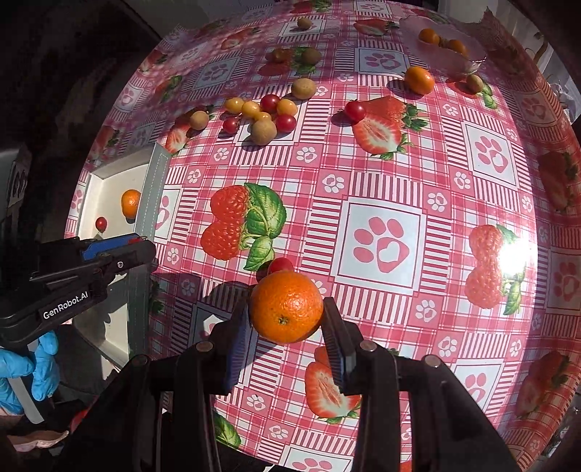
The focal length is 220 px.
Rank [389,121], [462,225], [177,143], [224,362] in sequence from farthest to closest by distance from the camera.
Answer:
[177,143], [389,121], [462,225], [224,362]

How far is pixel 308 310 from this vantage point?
0.102m

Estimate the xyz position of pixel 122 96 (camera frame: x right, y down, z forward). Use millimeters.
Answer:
(-353, -329, 302)

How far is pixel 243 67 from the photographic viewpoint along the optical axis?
254 millimetres

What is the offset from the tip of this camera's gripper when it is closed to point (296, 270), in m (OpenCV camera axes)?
(0.009, -0.017, 0.060)

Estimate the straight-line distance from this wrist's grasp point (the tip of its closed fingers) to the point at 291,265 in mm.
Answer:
56

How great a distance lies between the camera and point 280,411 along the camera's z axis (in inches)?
6.73

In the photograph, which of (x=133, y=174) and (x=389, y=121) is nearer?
(x=389, y=121)

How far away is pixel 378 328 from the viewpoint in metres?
0.161

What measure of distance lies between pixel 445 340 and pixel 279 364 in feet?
0.486

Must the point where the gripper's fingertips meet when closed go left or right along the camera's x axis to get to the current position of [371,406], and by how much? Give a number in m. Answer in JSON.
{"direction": "right", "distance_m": 0.023}

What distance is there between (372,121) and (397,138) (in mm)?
31

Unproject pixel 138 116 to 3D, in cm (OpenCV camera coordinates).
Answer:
(-29.2, -26.3, 31.7)

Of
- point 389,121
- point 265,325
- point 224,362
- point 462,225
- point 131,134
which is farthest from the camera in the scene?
point 131,134

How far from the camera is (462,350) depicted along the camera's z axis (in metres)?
0.134

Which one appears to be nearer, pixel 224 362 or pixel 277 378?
pixel 224 362

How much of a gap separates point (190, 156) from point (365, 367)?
0.281 m

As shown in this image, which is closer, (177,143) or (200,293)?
(200,293)

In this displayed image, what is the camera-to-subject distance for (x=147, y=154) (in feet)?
0.825

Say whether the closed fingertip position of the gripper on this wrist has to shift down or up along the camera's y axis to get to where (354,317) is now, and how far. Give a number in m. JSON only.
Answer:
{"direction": "down", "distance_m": 0.020}

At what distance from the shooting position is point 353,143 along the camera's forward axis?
0.629ft

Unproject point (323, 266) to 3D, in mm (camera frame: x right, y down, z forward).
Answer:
(32, 16, 184)

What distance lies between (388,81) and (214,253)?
0.916ft

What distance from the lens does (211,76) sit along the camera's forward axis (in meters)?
0.271

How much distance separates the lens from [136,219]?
21.0cm

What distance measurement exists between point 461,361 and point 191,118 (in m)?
0.391

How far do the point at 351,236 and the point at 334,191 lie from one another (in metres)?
0.044
